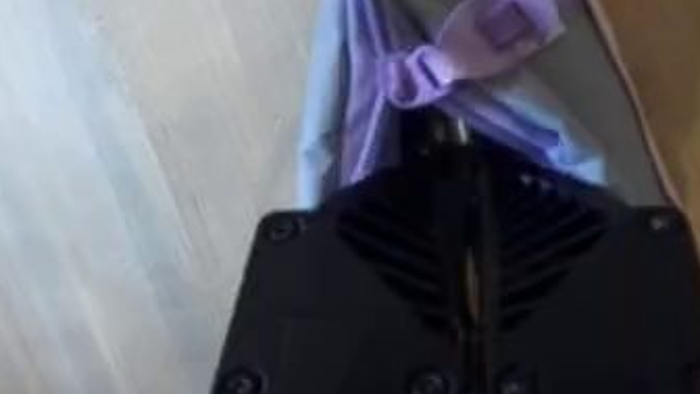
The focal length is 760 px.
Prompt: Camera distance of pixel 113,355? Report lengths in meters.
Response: Depth: 0.328 m.

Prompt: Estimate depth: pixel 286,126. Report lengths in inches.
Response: 11.1 in, roughly.

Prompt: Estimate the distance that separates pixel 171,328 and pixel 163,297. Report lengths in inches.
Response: Around 0.5 in.

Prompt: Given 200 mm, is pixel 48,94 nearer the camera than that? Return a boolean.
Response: false

